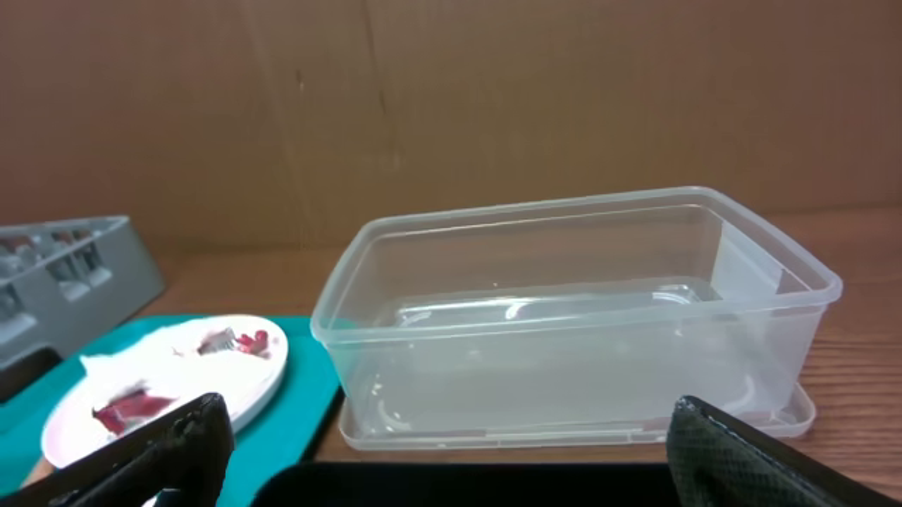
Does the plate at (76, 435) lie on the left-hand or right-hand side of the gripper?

left

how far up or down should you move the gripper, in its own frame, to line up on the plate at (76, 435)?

down by 20.8 cm

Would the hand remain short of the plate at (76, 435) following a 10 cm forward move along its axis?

yep

